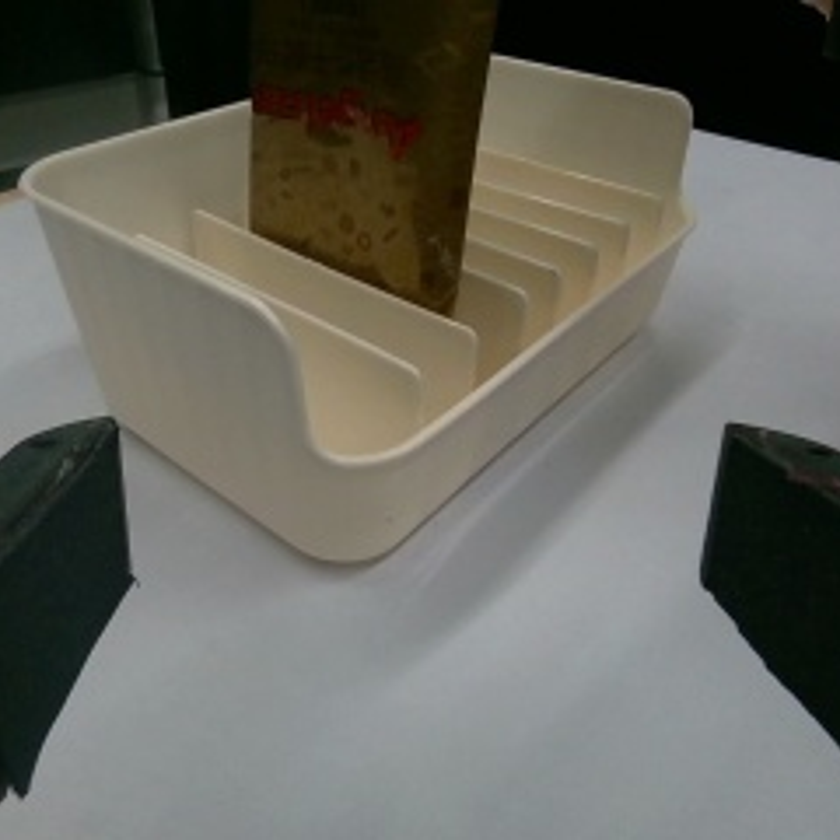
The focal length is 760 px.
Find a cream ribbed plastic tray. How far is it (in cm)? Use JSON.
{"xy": [330, 400], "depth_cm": 23.7}
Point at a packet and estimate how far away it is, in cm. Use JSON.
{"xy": [365, 64], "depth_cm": 22.4}
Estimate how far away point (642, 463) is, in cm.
27.0
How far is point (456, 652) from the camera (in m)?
0.209
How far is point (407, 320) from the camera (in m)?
0.241
